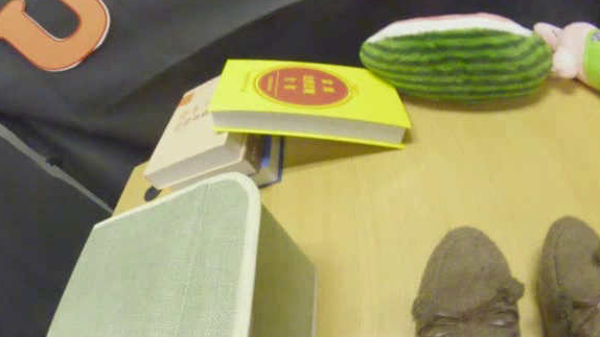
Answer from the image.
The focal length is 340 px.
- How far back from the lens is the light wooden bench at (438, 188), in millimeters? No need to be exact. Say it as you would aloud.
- three hundred ninety-five millimetres
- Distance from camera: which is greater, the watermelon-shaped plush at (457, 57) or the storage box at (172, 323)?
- the watermelon-shaped plush
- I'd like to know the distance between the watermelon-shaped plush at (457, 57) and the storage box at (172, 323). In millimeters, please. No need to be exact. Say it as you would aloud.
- four hundred fifty-four millimetres
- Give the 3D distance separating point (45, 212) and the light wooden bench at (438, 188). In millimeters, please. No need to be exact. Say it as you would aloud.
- one thousand sixty-eight millimetres
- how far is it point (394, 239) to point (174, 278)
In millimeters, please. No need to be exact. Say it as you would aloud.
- two hundred fifty-three millimetres
